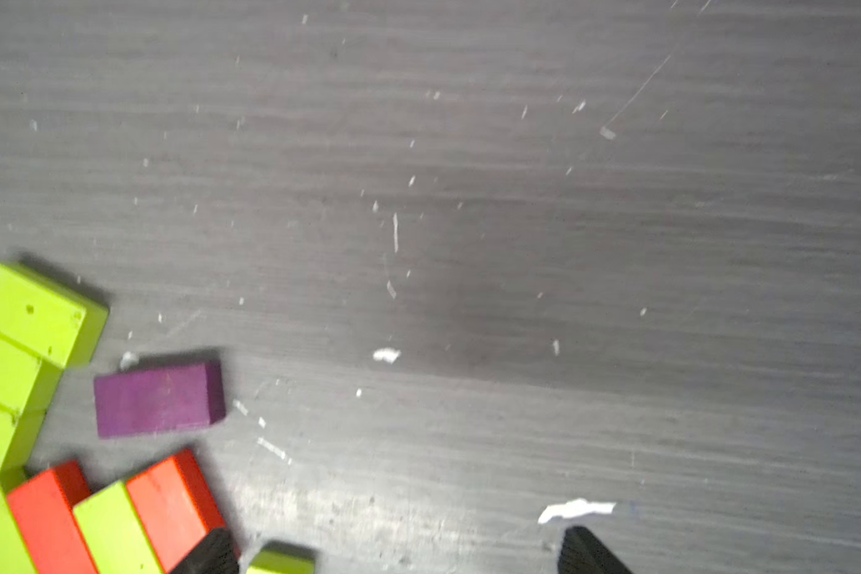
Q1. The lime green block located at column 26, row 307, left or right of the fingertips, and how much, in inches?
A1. 7.5 inches left.

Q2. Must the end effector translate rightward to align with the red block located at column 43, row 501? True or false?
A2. False.

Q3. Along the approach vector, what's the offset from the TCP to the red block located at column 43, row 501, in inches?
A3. Around 3.1 inches.

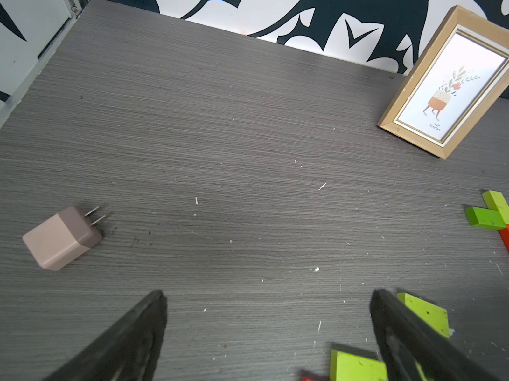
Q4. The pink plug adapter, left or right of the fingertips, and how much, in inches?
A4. 7.6 inches left.

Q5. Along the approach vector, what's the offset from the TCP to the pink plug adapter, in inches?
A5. Around 4.0 inches.

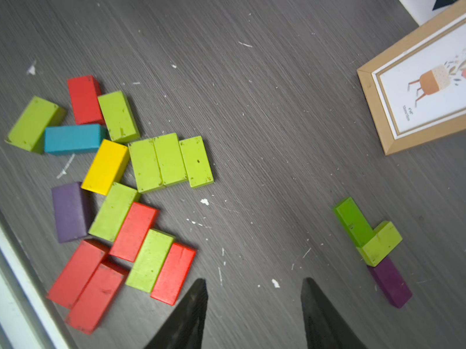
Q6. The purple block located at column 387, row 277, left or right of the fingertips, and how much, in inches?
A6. 6.6 inches right.

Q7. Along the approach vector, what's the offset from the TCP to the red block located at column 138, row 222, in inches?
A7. Around 4.7 inches.

